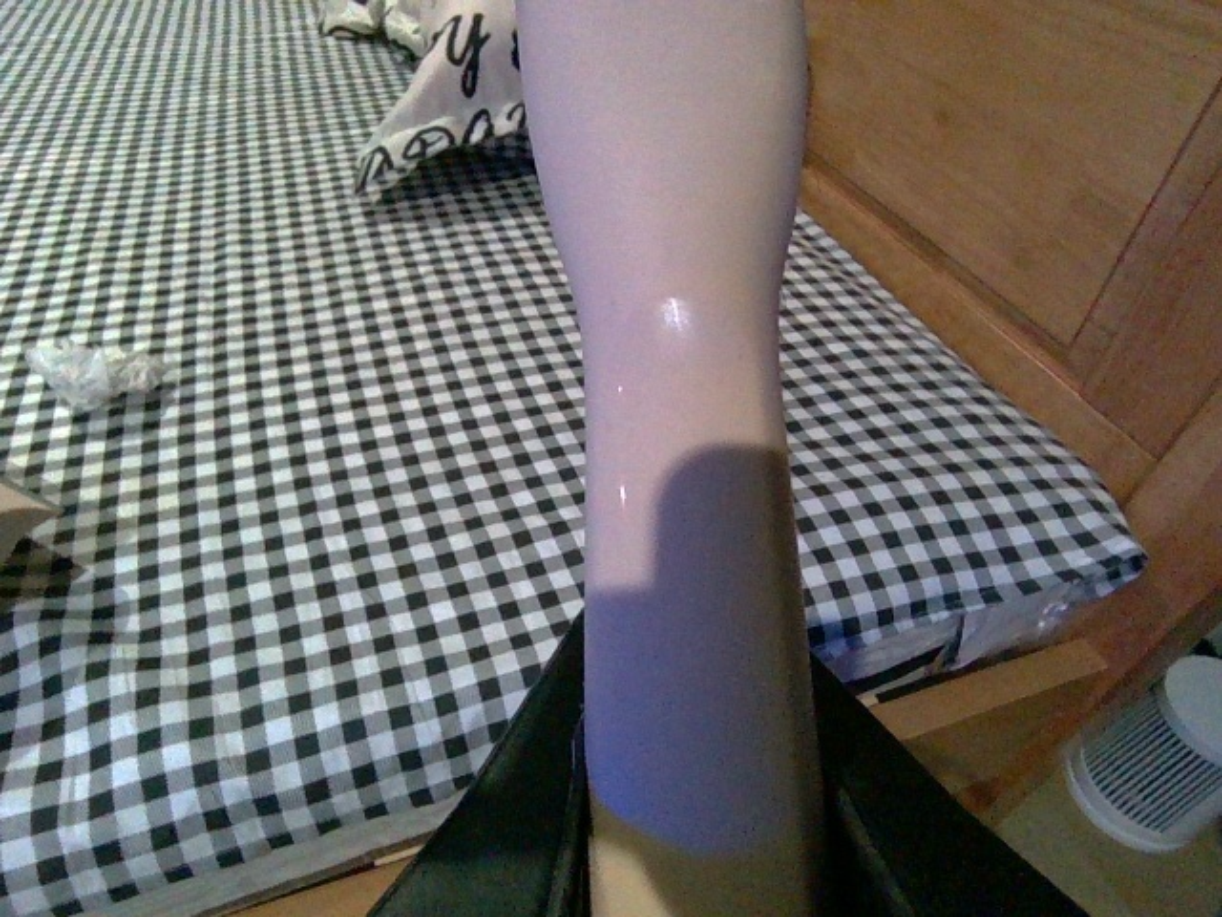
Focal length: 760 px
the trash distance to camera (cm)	45.7
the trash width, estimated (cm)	3.7
